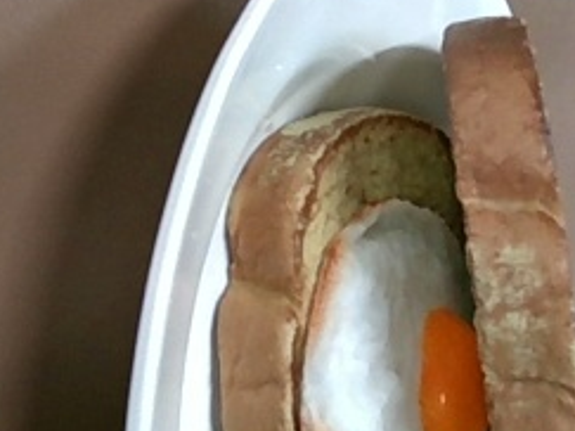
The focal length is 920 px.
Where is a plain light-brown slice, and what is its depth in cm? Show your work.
Position in the image: (505, 159)
Endpoints: (476, 324), (574, 311)
Size in the image = sqrt((574 - 476)**2 + (324 - 311)**2) = 99 px
Actual size ~ 1.8 cm
Distance from the camera = focal length * actual size / size in the image = 920 * 1.8 / 99 = 16.7 cm
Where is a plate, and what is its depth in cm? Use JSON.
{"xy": [346, 17], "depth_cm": 20.0}
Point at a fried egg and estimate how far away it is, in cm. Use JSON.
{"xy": [389, 356], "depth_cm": 19.1}
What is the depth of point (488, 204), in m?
0.174
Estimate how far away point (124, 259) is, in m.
0.169
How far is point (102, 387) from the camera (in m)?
0.164
